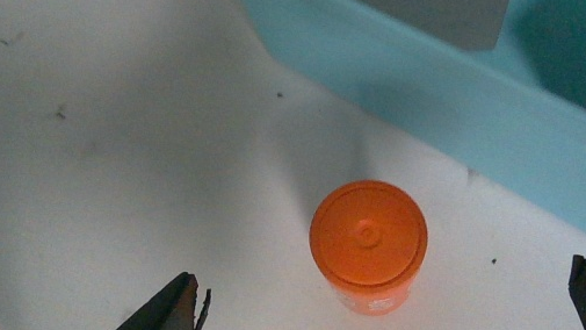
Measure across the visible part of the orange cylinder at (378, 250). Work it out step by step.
Real size ≈ 4.5 cm
Endpoints: (312, 222), (419, 267)
Size in pixels = √((419 − 312)² + (267 − 222)²) = 116 px
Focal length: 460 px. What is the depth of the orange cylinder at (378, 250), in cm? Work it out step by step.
Distance = focal length × real size ÷ size in pixels = 460 × 4.5 ÷ 116 = 17.8 cm
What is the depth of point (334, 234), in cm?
18.1
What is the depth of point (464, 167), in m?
0.269
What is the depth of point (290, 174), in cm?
27.8
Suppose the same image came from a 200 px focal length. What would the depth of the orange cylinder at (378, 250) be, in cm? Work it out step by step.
Distance = focal length × real size ÷ size in pixels = 200 × 4.5 ÷ 116 = 7.8 cm
